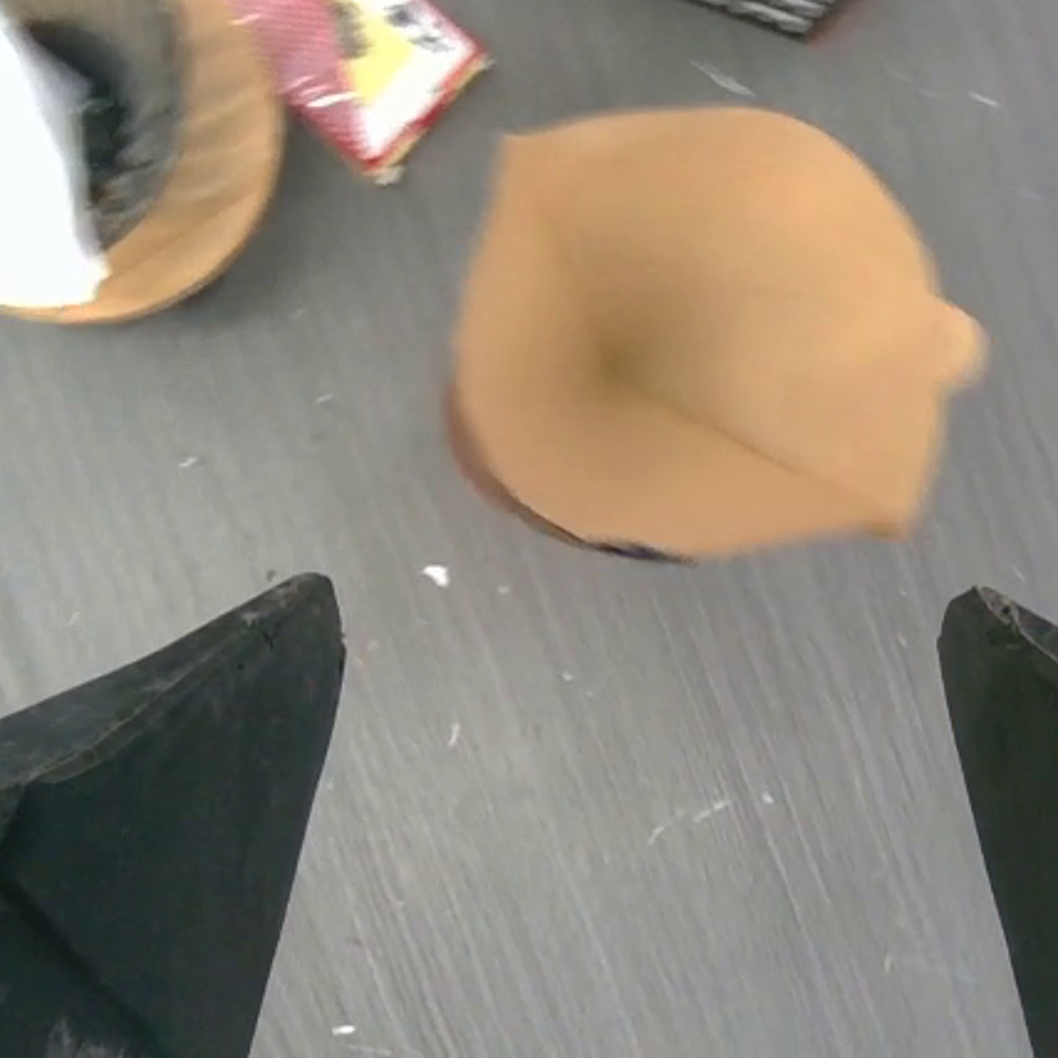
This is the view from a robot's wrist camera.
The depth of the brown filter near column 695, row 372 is 0.255 meters.
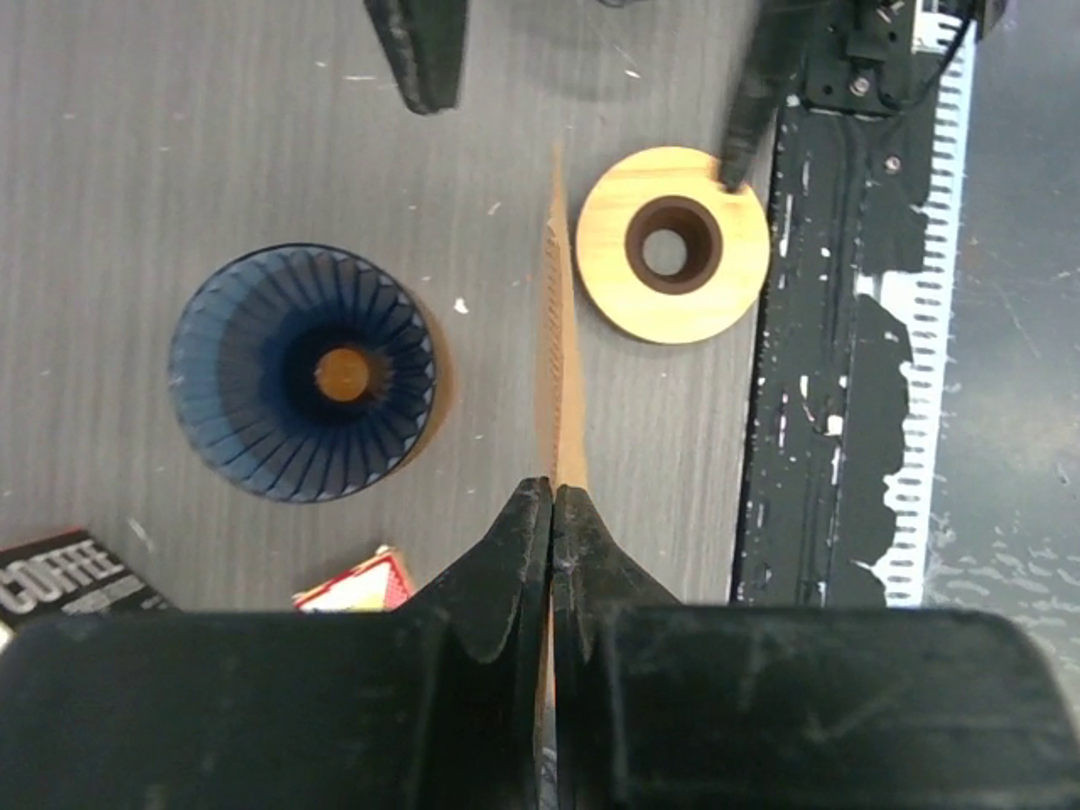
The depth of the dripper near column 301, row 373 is 0.326 meters.
